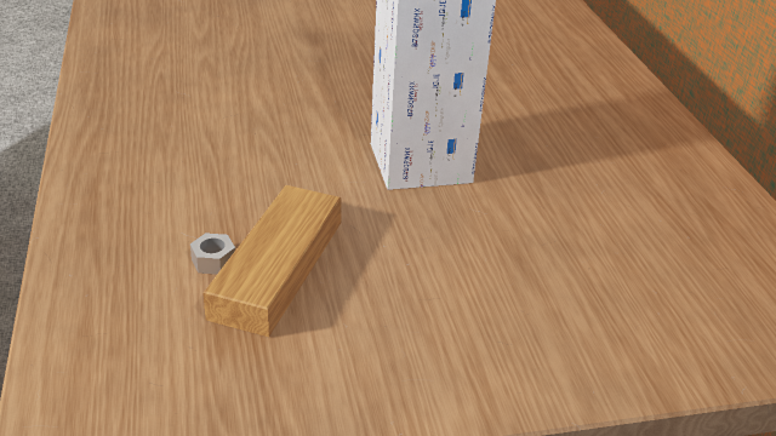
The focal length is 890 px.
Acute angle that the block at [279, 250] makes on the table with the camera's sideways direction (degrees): 72
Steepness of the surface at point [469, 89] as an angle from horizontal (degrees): 90
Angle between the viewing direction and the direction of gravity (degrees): 54
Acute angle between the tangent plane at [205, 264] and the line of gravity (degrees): 1
